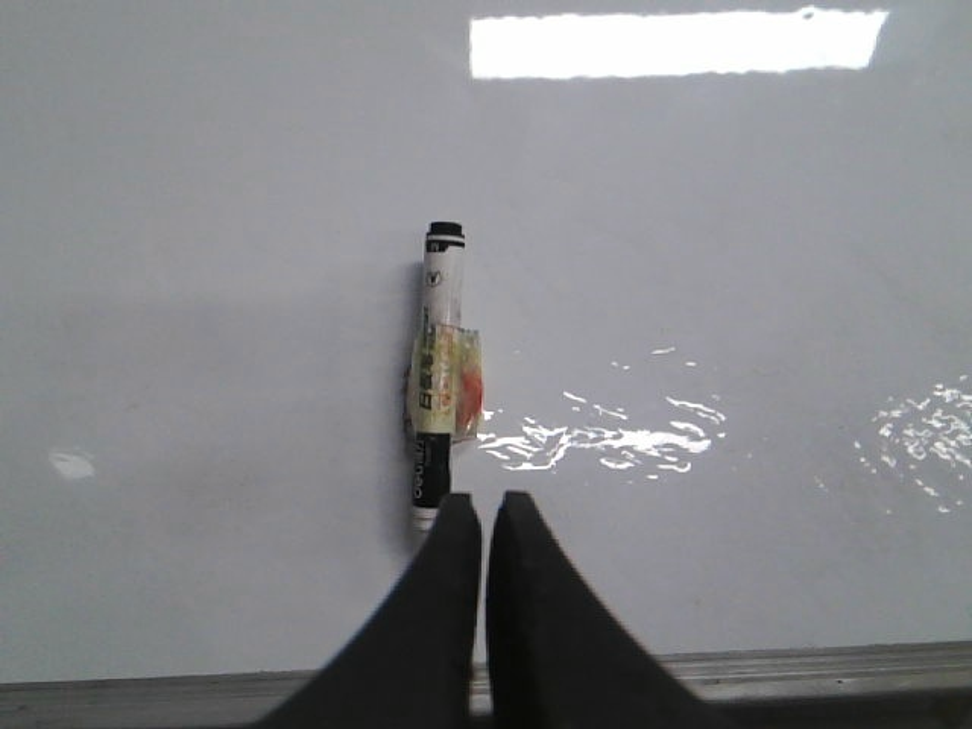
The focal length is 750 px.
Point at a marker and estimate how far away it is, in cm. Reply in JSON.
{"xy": [441, 319], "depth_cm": 27.6}
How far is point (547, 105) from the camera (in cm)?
31.4
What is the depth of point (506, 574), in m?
0.09
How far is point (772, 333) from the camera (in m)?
0.32
